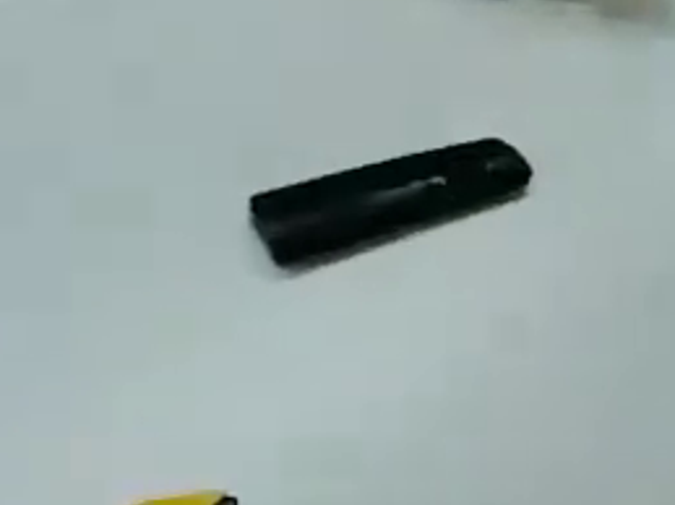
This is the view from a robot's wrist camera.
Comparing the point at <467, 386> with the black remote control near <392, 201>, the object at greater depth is the black remote control near <392, 201>.
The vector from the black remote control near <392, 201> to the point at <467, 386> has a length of 3.6 inches.
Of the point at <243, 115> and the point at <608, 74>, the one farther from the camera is the point at <608, 74>.
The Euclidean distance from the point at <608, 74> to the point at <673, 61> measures 5.7 inches.
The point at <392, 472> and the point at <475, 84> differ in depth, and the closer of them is the point at <392, 472>.
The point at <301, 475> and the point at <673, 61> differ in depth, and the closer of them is the point at <301, 475>.
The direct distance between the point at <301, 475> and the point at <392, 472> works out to 1.3 inches.
